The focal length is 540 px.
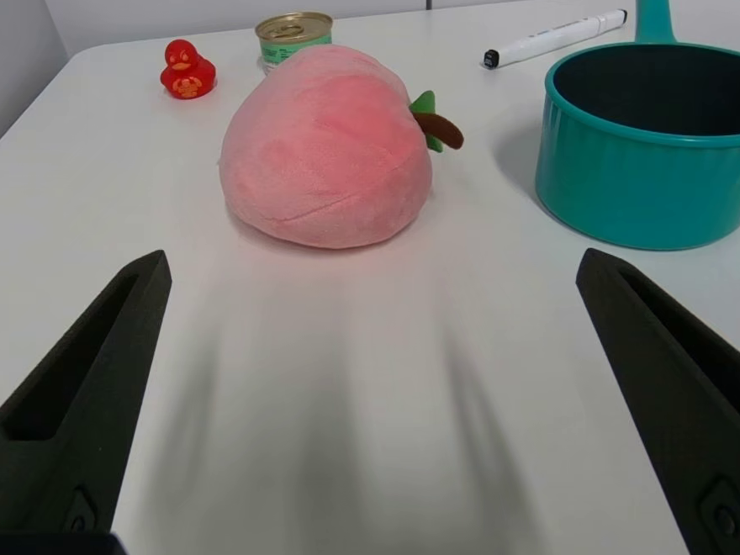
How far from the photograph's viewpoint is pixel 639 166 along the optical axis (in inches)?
9.47

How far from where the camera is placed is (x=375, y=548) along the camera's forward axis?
0.551ft

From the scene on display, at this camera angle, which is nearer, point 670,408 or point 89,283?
point 670,408

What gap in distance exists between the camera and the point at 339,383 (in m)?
0.218

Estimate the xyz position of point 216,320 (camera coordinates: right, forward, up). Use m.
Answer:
(-0.071, 0.248, -0.020)

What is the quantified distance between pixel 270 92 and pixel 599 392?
19.1 centimetres

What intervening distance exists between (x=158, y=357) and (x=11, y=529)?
0.182 meters

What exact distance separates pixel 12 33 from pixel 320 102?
0.407 m

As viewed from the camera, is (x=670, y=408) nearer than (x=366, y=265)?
Yes

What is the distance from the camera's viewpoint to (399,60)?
1.573 feet

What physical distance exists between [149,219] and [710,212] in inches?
11.42

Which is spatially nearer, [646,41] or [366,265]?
[366,265]

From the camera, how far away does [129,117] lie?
1.398ft

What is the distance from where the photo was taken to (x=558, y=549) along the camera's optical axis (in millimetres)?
166

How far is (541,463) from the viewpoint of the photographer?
0.188 m

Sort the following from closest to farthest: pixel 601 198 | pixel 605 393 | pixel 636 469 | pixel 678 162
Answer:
pixel 636 469 → pixel 605 393 → pixel 678 162 → pixel 601 198

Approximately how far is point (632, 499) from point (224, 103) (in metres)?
0.387

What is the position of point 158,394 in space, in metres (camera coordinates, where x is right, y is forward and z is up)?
(-0.087, 0.217, -0.048)

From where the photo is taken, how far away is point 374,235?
10.57 inches

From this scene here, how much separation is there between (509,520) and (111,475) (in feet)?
0.437

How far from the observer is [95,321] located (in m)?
0.091

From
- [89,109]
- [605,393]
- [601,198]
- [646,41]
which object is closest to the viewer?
[605,393]

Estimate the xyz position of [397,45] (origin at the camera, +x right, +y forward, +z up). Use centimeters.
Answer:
(2.4, 50.5, 21.3)
